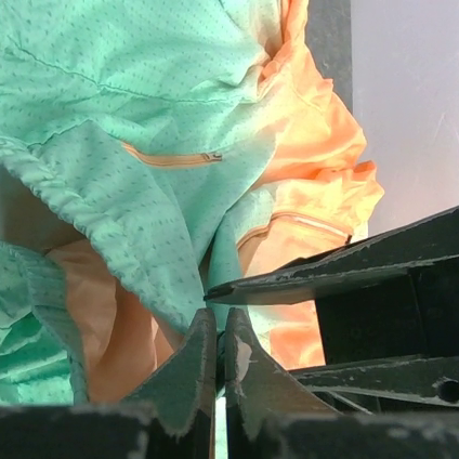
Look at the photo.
the orange pocket zip at column 173, row 159 left or right of hand = left
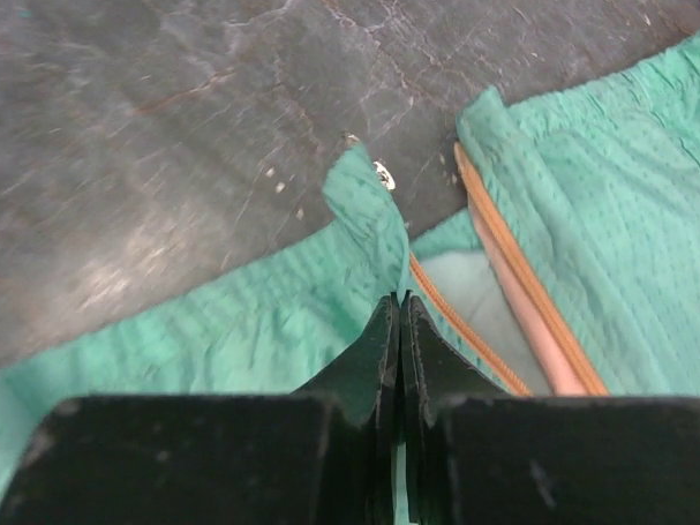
the orange zipper at column 520, row 277 left or right of hand = right
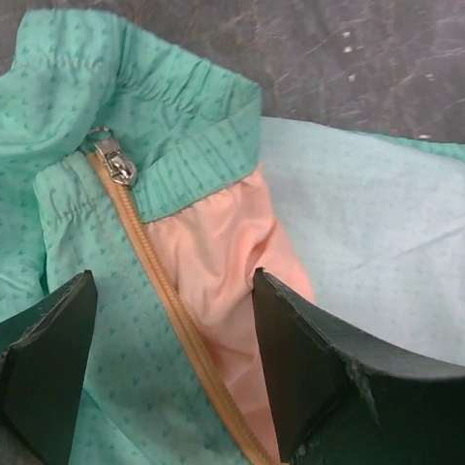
the silver slider at column 115, row 163 left or right of hand = left
